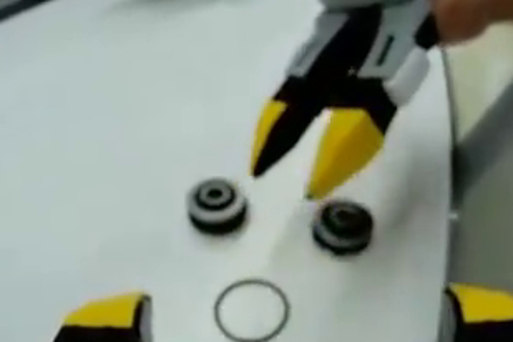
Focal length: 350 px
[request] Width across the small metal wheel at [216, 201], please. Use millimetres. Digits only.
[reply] 41
